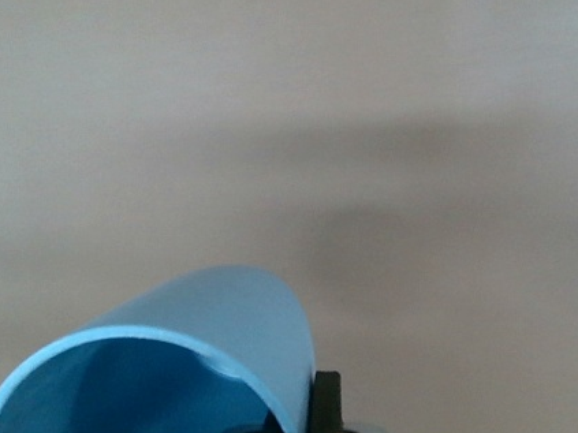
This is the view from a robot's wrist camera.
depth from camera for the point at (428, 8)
about 33.5 centimetres
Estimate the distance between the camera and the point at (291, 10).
about 37.5 centimetres
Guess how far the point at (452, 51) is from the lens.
about 33.4 centimetres
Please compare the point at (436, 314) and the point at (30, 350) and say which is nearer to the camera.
the point at (436, 314)
